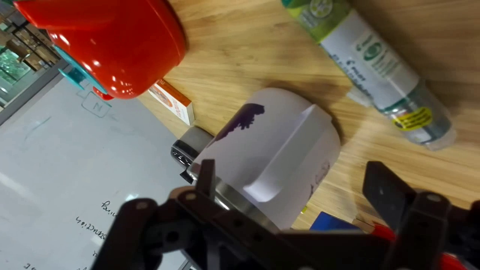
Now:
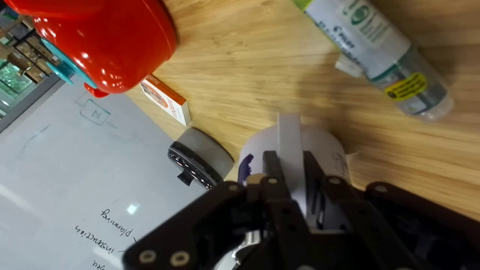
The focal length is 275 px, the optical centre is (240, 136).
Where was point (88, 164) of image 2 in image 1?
[89, 156]
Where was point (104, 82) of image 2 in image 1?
[113, 88]
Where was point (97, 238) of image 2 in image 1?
[97, 229]
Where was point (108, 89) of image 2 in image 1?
[118, 94]
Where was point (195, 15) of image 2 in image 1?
[207, 27]
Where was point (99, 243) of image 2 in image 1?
[99, 234]
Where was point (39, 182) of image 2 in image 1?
[40, 172]
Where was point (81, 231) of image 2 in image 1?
[82, 222]
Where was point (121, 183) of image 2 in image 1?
[121, 176]
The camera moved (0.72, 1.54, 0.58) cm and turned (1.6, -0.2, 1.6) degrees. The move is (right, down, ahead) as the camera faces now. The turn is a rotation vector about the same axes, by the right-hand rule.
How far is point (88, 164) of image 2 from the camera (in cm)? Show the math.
Same point in image 1: (89, 156)
Lens distortion: small
Corrected for the turn = (89, 156) rotated by (-1.6, 0.2, -1.6) degrees = (91, 168)
Shift in y = 168 - 164 = 4 px, too small to triangulate
Depth ≈ 116.7 cm
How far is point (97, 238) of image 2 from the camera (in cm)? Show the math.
Same point in image 1: (97, 229)
Lens distortion: small
Corrected for the turn = (97, 229) rotated by (-1.6, 0.2, -1.6) degrees = (100, 241)
Shift in x = 100 - 97 = 3 px, too small to triangulate
Depth ≈ 119.8 cm
